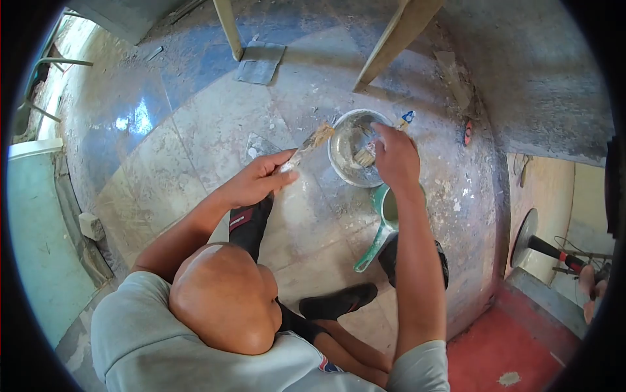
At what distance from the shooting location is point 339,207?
580 millimetres

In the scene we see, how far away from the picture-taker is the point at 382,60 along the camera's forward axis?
35.4 centimetres

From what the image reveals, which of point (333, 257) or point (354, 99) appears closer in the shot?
point (354, 99)

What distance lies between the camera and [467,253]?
0.687m

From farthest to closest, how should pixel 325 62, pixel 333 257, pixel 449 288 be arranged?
1. pixel 449 288
2. pixel 333 257
3. pixel 325 62

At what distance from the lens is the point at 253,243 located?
0.510m

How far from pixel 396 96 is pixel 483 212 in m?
0.648

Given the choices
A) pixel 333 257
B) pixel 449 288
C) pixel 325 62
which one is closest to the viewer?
pixel 325 62

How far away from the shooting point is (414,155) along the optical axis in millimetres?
341

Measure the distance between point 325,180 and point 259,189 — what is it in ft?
0.906

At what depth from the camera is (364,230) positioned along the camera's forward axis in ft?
1.976

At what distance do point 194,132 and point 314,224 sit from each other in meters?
0.454

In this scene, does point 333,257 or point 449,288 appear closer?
point 333,257

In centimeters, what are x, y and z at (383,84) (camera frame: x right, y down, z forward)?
(20.6, -31.0, 52.3)

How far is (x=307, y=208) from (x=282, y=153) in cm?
27.0

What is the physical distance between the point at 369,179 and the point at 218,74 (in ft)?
1.781

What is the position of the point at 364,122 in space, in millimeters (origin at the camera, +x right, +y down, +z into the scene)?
(136, -181, 525)

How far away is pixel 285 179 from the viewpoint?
32.7cm

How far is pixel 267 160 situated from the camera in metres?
0.324

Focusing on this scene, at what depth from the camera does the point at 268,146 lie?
0.528 meters

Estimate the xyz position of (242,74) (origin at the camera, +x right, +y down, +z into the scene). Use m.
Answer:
(-0.203, -0.315, 0.473)

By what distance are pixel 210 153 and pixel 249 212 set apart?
21.0cm
